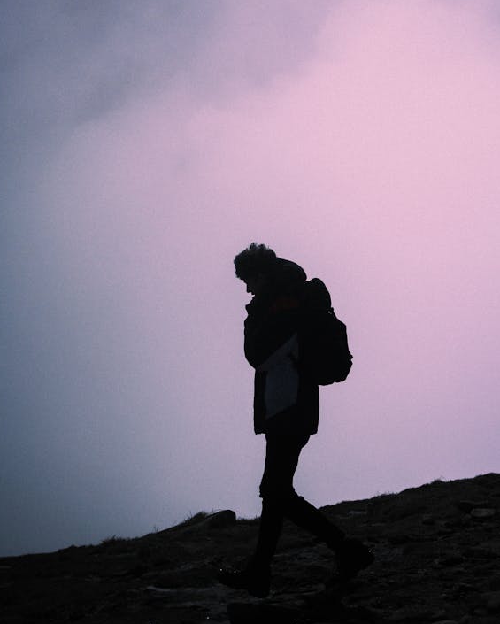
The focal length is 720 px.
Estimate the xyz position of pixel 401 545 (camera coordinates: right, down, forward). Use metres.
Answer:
(1.54, 2.37, 7.36)

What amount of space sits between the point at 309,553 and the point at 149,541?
3.99 meters

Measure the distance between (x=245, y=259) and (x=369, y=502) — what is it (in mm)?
6522

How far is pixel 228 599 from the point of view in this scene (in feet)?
20.1

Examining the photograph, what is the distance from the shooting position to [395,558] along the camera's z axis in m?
6.87

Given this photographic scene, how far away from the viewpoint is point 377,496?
459 inches

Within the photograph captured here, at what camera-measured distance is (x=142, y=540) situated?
11284 millimetres

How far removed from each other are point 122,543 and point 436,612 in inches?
282

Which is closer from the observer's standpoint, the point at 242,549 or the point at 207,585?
the point at 207,585

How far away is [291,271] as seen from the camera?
6.11m

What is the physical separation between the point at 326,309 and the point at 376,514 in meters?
5.00

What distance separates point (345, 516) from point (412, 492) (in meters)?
1.38

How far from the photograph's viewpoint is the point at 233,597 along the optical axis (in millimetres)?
6174

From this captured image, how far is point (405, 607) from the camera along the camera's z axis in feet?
17.0

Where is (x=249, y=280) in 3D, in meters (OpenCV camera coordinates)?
(-0.01, -0.27, 6.16)

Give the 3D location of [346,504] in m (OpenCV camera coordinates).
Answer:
(1.52, 3.03, 11.41)

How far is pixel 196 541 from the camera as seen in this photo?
10118 mm

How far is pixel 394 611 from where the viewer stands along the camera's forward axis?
518 centimetres

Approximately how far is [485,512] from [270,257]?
13.3ft
